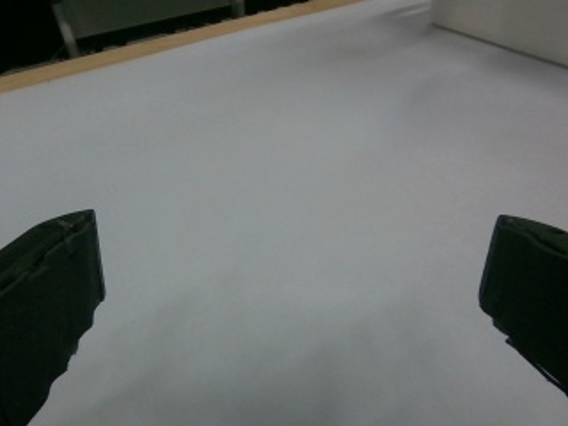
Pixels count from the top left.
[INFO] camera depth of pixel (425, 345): 16 cm
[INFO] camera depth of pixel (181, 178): 24 cm
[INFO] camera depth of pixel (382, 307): 17 cm
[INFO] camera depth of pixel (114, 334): 16 cm
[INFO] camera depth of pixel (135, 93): 32 cm
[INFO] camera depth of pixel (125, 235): 20 cm
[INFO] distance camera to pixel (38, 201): 22 cm
